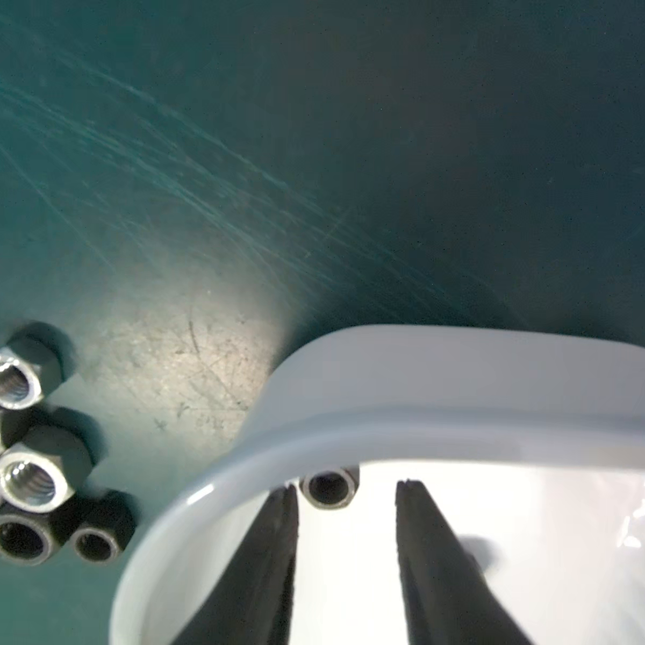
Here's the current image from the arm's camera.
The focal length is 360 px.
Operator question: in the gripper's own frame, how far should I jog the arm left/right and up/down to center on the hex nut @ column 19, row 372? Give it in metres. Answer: 0.10 metres to the left, 0.02 metres up
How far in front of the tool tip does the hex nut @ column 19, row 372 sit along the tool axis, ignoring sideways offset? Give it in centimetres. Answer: 3 centimetres
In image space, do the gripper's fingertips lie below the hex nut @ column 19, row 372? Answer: yes
